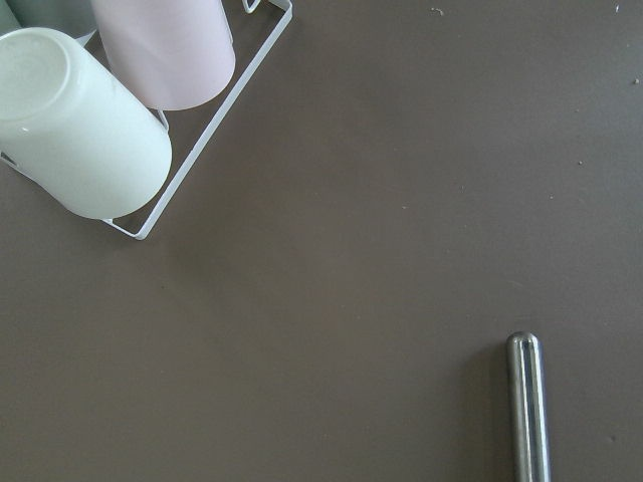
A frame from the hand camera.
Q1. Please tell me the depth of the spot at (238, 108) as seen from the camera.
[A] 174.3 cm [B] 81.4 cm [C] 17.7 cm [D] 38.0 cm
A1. D

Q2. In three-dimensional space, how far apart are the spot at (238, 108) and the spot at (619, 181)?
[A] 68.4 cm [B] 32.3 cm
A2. B

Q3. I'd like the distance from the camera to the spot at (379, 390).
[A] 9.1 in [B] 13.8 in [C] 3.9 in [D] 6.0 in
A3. B

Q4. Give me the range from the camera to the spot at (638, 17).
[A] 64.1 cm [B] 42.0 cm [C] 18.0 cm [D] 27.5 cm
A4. B

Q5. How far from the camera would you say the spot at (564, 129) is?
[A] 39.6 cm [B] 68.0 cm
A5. A

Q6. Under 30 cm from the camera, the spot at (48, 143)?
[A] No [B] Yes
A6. B

